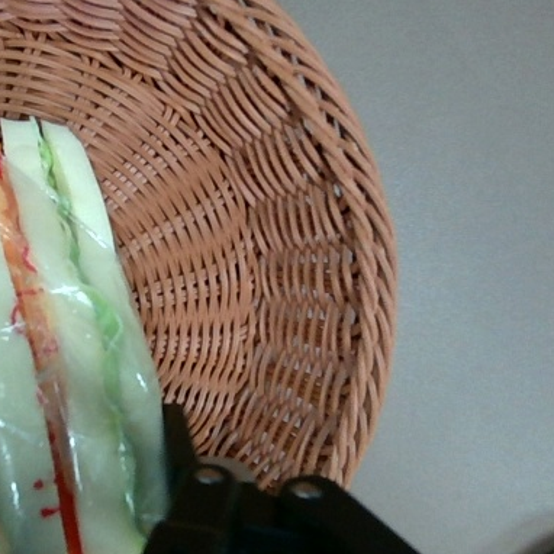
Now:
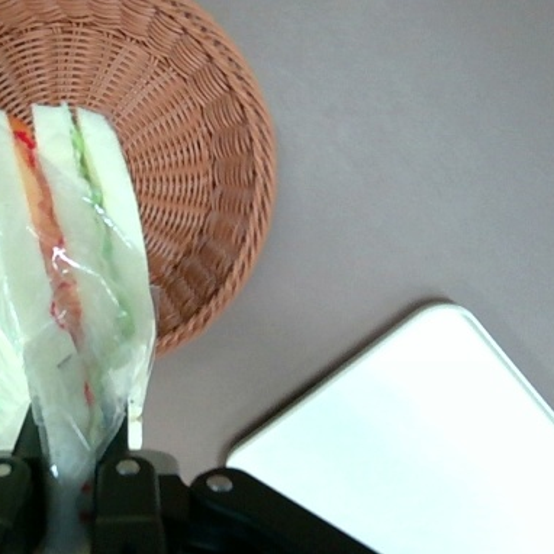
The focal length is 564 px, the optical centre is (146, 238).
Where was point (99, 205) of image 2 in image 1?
moved
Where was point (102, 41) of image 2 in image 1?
[79, 71]
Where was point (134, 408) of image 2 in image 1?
moved
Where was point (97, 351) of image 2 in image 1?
moved
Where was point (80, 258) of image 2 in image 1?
moved
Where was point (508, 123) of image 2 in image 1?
out of view
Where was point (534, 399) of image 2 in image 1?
out of view
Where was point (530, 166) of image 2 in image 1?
out of view
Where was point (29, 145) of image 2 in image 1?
moved
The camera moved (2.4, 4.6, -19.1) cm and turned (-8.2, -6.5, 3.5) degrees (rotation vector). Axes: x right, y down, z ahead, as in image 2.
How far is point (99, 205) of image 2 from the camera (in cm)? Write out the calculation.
Match in image 1: it moved, so can't triangulate
Depth ~ 16.4 cm
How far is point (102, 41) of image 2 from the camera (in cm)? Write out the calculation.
Match in image 1: (79, 71)
Lens distortion: small
With the camera's turn undone = (79, 71) rotated by (8.2, 6.5, -3.5) degrees = (128, -17)
Parallax in y = -17 - 41 = -58 px
Pixels from centre = -17 - 238 = -255 px
Depth = (focal length * move down - pixels from centre * move ahead) / parallax = (564 * 4.6 - (-255) * (-19.1)) / (-58) = (2594.4 - 4870.5) / (-58) = -2276.1 / (-58) = 39.2 cm
